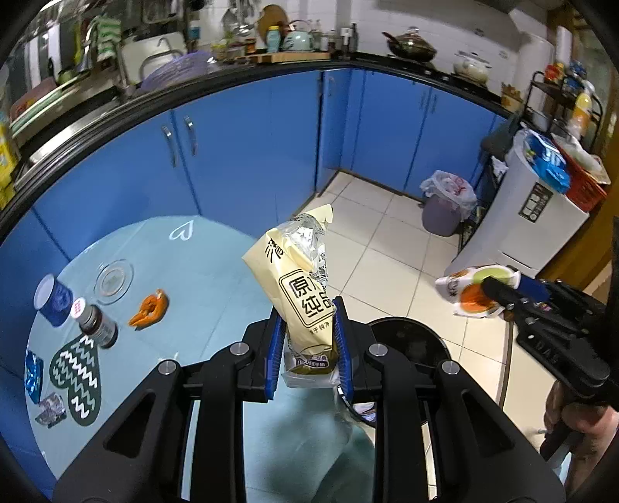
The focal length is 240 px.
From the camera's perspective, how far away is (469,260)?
819 millimetres

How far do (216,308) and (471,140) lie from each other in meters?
1.37

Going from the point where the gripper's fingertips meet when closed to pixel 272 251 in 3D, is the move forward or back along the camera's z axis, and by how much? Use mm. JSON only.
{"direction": "back", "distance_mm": 31}

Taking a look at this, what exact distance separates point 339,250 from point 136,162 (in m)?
0.92

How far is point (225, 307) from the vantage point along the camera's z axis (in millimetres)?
270

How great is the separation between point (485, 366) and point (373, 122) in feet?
4.55

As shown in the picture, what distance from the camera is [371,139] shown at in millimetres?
1297

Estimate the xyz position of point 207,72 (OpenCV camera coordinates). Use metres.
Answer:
(-0.329, -0.574, 0.566)

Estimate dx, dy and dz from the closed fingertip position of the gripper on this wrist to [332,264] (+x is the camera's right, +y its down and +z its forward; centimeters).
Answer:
(10.9, 3.7, 94.2)

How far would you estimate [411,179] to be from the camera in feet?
4.37

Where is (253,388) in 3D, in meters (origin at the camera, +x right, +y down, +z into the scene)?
(-0.017, 0.042, 0.062)

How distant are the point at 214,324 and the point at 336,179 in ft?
4.67

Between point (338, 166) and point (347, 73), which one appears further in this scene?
point (338, 166)

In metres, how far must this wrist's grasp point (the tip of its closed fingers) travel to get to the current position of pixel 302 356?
0.04

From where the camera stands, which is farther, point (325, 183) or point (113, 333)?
point (325, 183)

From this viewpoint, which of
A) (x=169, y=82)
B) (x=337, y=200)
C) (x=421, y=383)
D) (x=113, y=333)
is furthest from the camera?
(x=337, y=200)

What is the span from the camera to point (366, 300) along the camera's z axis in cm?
95.4

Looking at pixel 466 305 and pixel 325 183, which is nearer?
pixel 466 305

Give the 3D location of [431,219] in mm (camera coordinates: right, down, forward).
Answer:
(687, -161, 1201)

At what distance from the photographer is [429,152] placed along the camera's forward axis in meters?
1.15

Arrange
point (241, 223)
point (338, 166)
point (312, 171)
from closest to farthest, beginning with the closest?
1. point (241, 223)
2. point (312, 171)
3. point (338, 166)

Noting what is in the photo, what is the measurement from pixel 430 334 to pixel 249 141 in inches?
28.69

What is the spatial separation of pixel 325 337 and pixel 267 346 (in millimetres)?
25

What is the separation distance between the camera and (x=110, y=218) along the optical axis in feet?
1.24

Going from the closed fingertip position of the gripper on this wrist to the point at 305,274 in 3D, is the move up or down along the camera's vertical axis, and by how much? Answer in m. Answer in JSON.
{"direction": "up", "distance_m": 0.024}

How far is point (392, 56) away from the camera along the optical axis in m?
1.05

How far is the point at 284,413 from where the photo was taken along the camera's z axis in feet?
0.63
